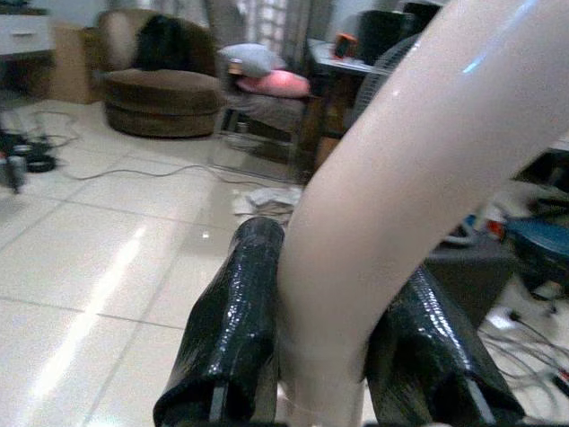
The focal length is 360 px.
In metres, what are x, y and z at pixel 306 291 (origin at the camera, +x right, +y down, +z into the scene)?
(0.004, 0.013, 0.063)

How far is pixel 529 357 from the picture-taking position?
1081mm

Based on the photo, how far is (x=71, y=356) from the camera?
2.847 ft

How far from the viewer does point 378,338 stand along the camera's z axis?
0.215 ft

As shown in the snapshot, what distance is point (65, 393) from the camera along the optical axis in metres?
0.800

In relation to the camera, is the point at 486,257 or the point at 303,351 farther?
the point at 486,257

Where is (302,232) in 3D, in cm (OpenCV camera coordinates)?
(0.3, 0.3, 6.3)

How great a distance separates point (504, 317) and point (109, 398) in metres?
1.138

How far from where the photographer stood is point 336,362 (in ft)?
0.226

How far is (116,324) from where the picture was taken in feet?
3.127

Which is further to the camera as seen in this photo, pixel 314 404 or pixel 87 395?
pixel 87 395

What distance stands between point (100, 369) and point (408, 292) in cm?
97.2

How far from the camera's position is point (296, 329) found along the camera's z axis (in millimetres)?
66

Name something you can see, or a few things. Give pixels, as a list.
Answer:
- pink cushion (276, 83)

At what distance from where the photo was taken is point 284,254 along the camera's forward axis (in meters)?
0.066

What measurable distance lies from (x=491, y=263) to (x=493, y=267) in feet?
0.065

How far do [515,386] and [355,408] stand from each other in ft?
3.816
